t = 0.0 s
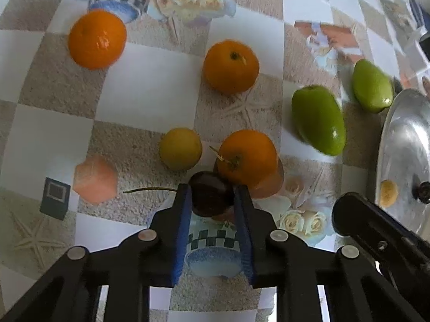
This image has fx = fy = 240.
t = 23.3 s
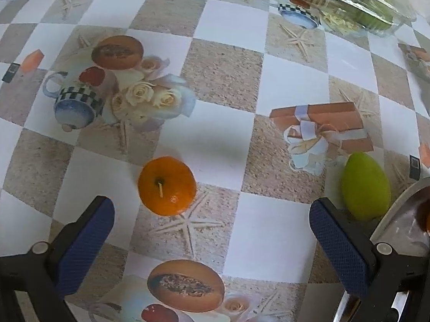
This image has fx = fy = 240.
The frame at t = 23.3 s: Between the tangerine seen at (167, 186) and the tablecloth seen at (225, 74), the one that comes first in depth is the tangerine.
